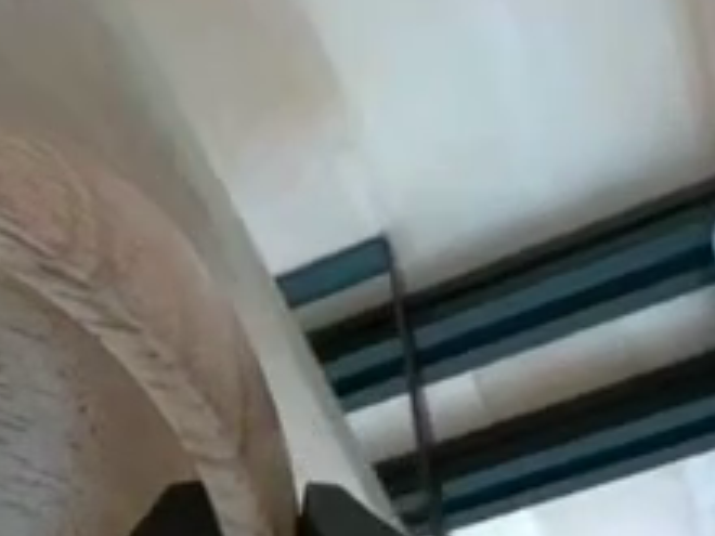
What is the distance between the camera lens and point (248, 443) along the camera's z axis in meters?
0.094

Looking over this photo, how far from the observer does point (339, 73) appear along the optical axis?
11.12 inches

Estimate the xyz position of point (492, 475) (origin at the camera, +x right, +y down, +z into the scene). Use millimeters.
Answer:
(38, 62, 318)

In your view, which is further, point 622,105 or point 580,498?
point 580,498

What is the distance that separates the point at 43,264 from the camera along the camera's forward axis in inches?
3.43

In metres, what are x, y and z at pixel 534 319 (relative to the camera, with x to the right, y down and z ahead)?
(0.047, 0.015, 0.300)

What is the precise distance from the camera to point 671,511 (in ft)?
1.095

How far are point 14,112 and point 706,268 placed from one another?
18.8 centimetres

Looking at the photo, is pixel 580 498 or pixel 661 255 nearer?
pixel 661 255

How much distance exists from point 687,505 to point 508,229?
4.09 inches

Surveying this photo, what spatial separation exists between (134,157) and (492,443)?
13.3 centimetres

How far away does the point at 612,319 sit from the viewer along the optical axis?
0.299 meters

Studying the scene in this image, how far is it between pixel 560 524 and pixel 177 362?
0.264 m

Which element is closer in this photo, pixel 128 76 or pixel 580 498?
pixel 128 76

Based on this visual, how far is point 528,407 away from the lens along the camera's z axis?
0.320 meters

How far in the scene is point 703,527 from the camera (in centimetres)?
33.8

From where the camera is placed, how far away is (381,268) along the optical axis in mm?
307

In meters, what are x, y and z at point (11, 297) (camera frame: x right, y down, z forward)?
(-0.043, 0.003, 0.125)

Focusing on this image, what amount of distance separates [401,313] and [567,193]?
54 mm

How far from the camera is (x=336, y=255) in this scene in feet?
1.001

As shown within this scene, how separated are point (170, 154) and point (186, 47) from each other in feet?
0.098
